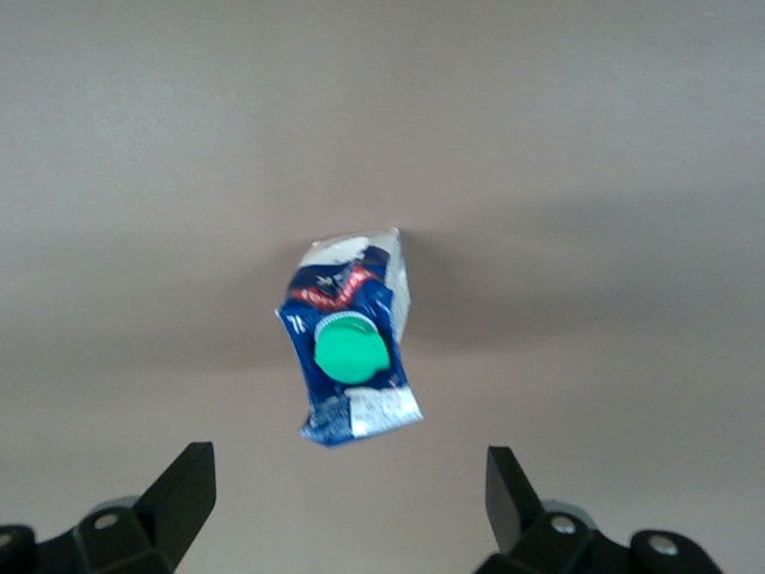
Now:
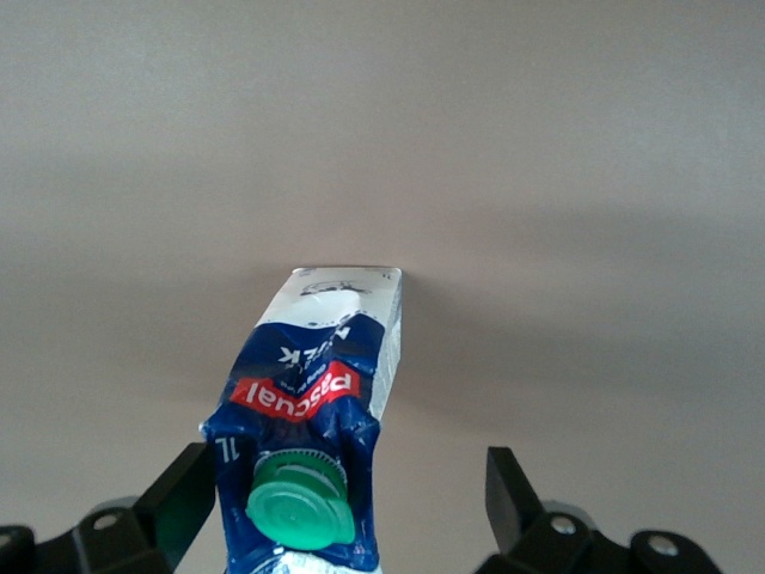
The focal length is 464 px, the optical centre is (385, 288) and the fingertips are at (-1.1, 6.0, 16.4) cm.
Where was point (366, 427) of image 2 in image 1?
[385, 293]
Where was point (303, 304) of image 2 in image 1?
[326, 251]
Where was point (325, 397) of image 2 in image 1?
[355, 286]
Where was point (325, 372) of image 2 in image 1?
[352, 275]
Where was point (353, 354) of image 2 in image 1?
[370, 264]
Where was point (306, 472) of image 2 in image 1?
[351, 324]
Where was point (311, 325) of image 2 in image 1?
[335, 262]
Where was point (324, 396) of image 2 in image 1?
[354, 286]
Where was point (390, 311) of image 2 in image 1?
[393, 248]
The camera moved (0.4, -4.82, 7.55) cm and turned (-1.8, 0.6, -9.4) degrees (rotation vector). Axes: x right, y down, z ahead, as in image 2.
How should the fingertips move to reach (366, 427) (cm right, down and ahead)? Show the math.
In image 1: (385, 293)
Lens distortion: small
Without the rotation = (385, 293) rotated by (1.8, -0.6, 9.4) degrees = (381, 278)
Disparity in y = 278 - 427 = -149 px
Pixels from centre = 278 - 288 = -10 px
Depth = (focal length × move down - pixels from centre × move ahead) / disparity = (464 × (-4.82) - (-10) × 7.55) / (-149) = (-2236.48 - (-75.5)) / (-149) = -2160.98 / (-149) = 14.5 cm
Right of the camera = (x - centre x) × depth / focal length = (366 - 385) × 14.5 / 464 = -0.6 cm
Down from the camera = (y - centre y) × depth / focal length = (427 - 288) × 14.5 / 464 = 4.3 cm
Offset = (right, down, depth) - fingertips = (-0.6, 4.3, 14.5) - (-1.1, 6.0, 16.4) = (0.5, -1.7, -1.9) cm
If I closed now, would that point be between the fingertips? no
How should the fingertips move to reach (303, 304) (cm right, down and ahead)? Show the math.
In image 1: (326, 251)
Lens distortion: small
Without the rotation = (326, 251) rotated by (1.8, -0.6, 9.4) degrees = (329, 227)
Disparity in y = 227 - 304 = -77 px
Pixels from centre = 227 - 288 = -61 px
Depth = (focal length × move down - pixels from centre × move ahead) / disparity = (464 × (-4.82) - (-61) × 7.55) / (-77) = (-2236.48 - (-460.55)) / (-77) = -1775.93 / (-77) = 23.1 cm
Right of the camera = (x - centre x) × depth / focal length = (303 - 385) × 23.1 / 464 = -4.1 cm
Down from the camera = (y - centre y) × depth / focal length = (304 - 288) × 23.1 / 464 = 0.8 cm
Offset = (right, down, depth) - fingertips = (-4.1, 0.8, 23.1) - (-1.1, 6.0, 16.4) = (-3.0, -5.2, 6.7) cm
If I closed now, would that point be between the fingertips? no
